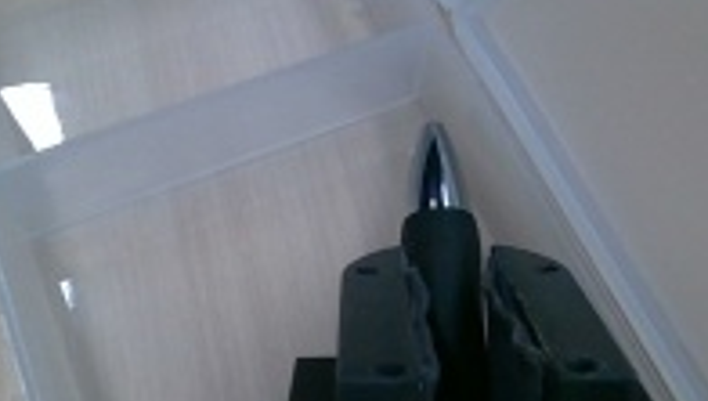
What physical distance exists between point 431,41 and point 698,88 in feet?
0.16

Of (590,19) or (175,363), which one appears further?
(590,19)

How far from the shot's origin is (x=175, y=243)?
4.85 inches

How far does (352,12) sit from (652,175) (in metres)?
0.06

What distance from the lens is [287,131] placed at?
13.2 cm

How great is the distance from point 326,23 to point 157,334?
6.3 centimetres

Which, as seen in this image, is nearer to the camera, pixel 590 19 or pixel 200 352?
pixel 200 352

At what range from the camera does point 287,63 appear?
139 mm

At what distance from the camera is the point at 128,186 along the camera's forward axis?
126 millimetres

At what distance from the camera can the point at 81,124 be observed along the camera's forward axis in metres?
0.13

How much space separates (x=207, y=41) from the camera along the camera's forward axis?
14.0 cm

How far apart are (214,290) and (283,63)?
4.3 cm

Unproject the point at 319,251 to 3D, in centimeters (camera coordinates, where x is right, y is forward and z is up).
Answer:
(-0.5, 12.3, -0.8)

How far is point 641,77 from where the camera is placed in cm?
13.6

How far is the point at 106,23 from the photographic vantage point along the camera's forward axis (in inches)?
5.56

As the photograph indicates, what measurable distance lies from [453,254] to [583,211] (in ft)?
0.12

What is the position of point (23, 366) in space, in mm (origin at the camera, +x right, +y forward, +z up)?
(-48, 114, -24)

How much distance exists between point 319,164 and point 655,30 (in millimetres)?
62

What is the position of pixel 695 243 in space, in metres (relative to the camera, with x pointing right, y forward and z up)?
(0.056, 0.126, -0.007)

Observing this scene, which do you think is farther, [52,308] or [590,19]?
[590,19]

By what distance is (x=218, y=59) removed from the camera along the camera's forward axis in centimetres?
13.9
